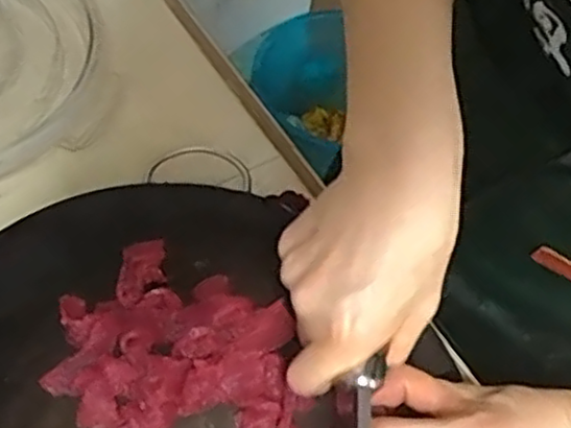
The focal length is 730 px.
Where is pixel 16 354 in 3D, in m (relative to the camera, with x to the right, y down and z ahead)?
(-0.154, 0.080, 0.407)

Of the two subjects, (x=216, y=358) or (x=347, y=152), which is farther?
(x=216, y=358)

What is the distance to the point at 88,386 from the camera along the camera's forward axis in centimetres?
39.5

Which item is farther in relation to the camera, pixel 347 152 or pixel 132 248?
pixel 132 248

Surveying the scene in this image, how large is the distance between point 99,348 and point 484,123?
9.75 inches

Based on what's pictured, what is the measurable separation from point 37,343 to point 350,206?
0.655 ft

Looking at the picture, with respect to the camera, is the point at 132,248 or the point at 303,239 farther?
the point at 132,248

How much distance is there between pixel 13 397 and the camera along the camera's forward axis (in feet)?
1.30

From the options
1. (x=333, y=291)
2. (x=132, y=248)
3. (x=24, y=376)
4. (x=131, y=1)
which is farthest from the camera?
(x=131, y=1)

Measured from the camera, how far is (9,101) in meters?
0.54

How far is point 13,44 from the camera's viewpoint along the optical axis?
559 mm

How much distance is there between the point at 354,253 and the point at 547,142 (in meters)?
0.13

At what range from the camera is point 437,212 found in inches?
13.55

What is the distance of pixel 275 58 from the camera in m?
1.34

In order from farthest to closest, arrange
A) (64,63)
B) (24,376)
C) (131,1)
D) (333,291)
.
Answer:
(131,1) > (64,63) > (24,376) > (333,291)

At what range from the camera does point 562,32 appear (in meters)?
0.34

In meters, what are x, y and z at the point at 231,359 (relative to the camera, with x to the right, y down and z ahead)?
(-0.031, 0.082, 0.414)

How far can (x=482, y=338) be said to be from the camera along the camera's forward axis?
1.777ft

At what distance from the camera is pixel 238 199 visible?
48.5 cm

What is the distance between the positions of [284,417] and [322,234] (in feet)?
0.36

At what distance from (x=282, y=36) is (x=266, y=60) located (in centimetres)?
5.1

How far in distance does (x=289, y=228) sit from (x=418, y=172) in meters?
0.07

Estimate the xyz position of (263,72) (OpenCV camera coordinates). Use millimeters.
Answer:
(-42, -259, 1338)
